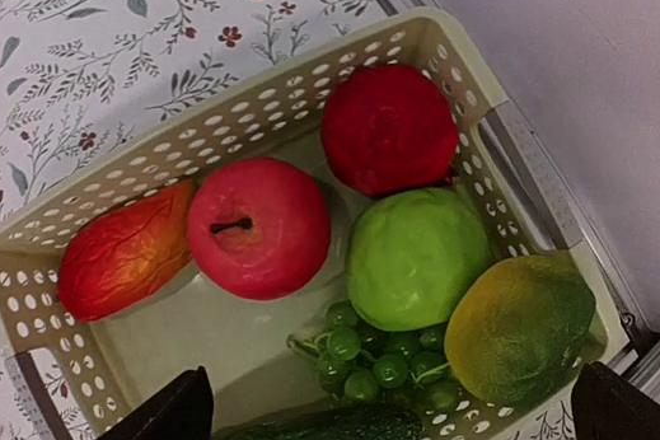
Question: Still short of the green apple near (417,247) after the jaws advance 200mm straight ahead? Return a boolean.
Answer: false

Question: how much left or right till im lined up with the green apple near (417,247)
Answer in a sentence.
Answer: To be in line with the green apple near (417,247), the fingertips should slide 13mm right.

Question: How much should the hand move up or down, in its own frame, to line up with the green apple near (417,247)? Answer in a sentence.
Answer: The gripper's vertical error to the green apple near (417,247), expressed in its own frame, is 27mm down.

